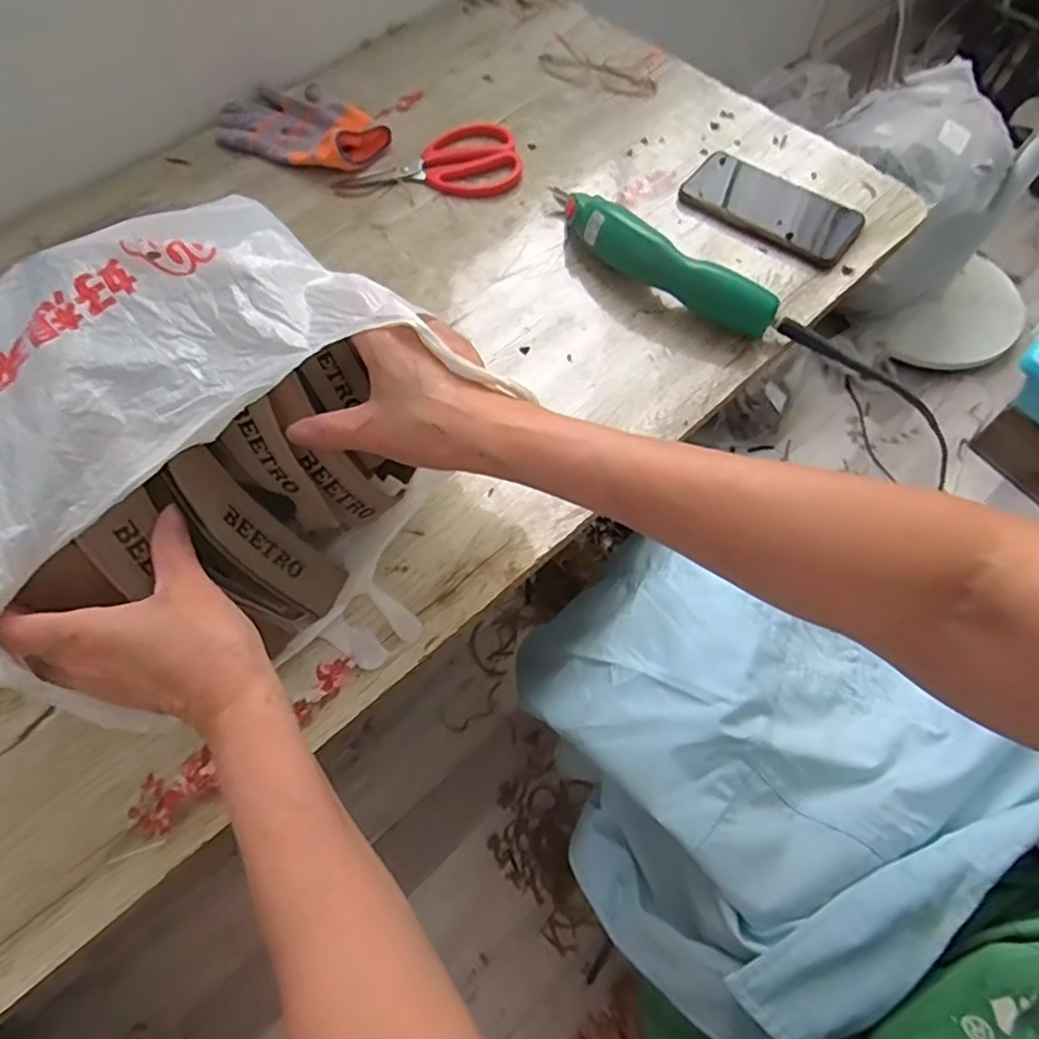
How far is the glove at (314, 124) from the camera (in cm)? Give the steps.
Edges: (218, 117), (391, 136)
Actual span across the view ≈ 17.8 cm
Span in the image = √((391 - 218)² + (136 - 117)²) = 174 px
Focal length ≈ 620 px
Distance = focal length × actual span / span in the image = 620 × 17.8 / 174 = 63.4 cm
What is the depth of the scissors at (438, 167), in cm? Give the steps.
Edges: (339, 180), (521, 179)
Actual span across the view ≈ 18.3 cm
Span in the image = √((521 - 339)² + (180 - 179)²) = 182 px
Distance = focal length × actual span / span in the image = 620 × 18.3 / 182 = 62.3 cm
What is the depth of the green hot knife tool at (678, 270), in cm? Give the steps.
Edges: (553, 194), (775, 321)
Actual span across the view ≈ 22.3 cm
Span in the image = √((775 - 553)² + (321 - 194)²) = 256 px
Distance = focal length × actual span / span in the image = 620 × 22.3 / 256 = 54.0 cm
